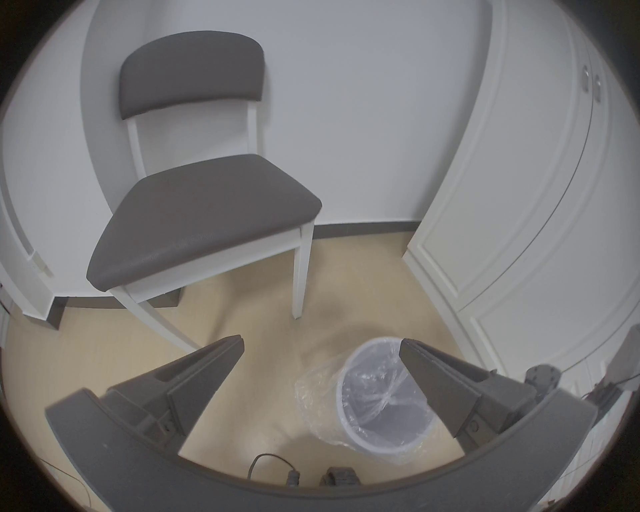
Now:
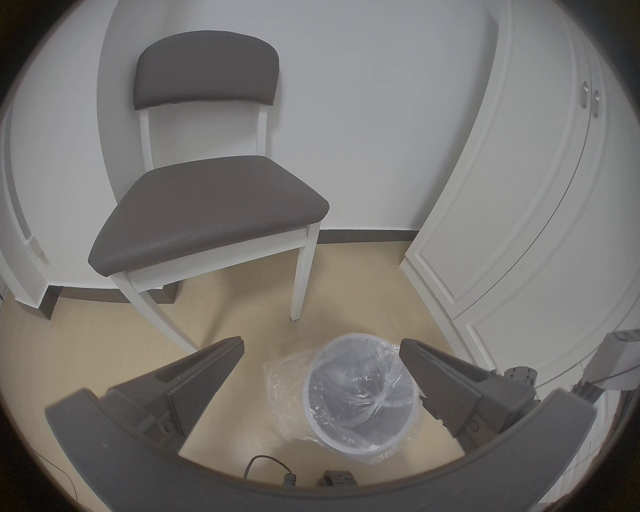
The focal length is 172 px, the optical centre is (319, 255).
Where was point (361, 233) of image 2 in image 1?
[362, 226]
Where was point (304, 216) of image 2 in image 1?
[296, 217]
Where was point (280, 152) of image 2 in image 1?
[273, 148]
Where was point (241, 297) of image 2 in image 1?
[243, 296]
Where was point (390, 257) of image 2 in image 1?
[392, 248]
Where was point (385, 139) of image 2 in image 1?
[381, 128]
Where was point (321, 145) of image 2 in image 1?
[316, 139]
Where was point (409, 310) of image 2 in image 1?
[412, 303]
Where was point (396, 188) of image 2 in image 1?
[396, 178]
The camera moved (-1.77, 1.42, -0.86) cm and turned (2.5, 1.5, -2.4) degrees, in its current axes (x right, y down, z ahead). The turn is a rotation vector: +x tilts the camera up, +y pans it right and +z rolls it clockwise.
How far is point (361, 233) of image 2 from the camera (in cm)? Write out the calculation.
In image 1: (362, 226)
Lens distortion: small
Without the rotation = (362, 226) rotated by (-2.5, -1.5, 2.4) degrees = (358, 236)
Disparity in x = 358 - 361 = -3 px, too small to triangulate
Depth ~ 94.5 cm
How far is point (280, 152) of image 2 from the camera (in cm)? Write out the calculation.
In image 1: (273, 148)
Lens distortion: too large to triangulate
Depth ~ 54.5 cm
